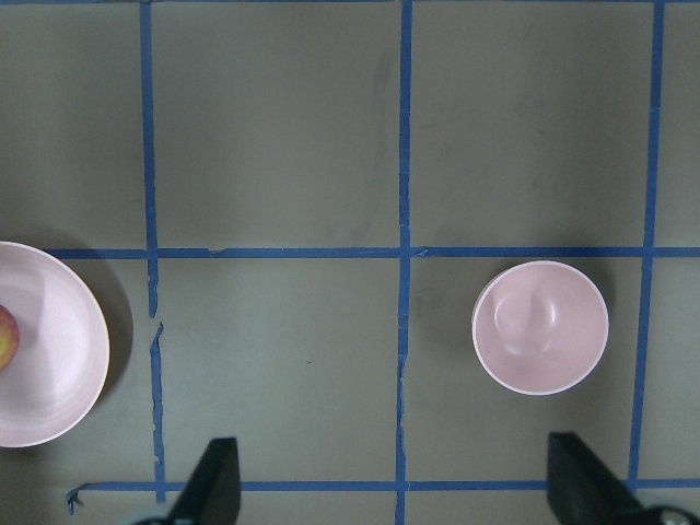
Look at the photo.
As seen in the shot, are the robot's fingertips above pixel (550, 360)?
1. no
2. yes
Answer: 1
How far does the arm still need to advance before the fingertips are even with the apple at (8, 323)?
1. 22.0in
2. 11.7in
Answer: 2
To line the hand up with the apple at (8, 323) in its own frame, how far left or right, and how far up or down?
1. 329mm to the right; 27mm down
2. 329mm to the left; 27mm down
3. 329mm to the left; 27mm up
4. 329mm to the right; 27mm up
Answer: 2
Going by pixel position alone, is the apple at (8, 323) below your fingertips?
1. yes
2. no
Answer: 2
